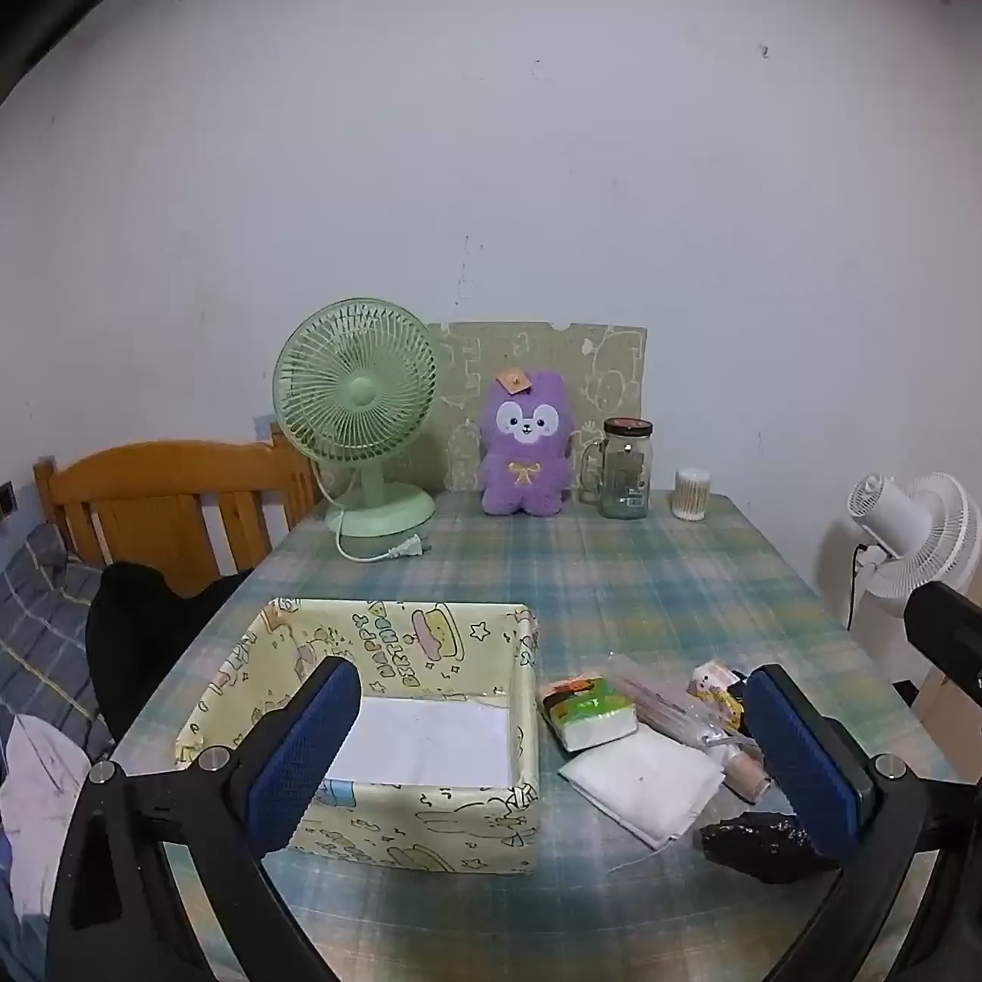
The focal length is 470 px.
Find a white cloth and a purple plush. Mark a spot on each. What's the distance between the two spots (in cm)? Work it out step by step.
White cloth: at (651, 782), depth ≈ 25.6 cm
Purple plush: at (526, 427), depth ≈ 65.6 cm
Gap in the image plane ≈ 31.8 cm
Depth gap = 65.6 − 25.6 = 40.0 cm
Total distance = √(gap in the image plane² + depth gap²) = √(31.8² + 40.0²) = 51.1 cm
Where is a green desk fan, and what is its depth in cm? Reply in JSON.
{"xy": [353, 380], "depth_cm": 48.5}
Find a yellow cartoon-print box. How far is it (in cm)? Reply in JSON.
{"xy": [437, 656], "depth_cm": 31.3}
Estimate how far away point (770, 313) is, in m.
0.669
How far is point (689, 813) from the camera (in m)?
0.235
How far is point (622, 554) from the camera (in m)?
0.581
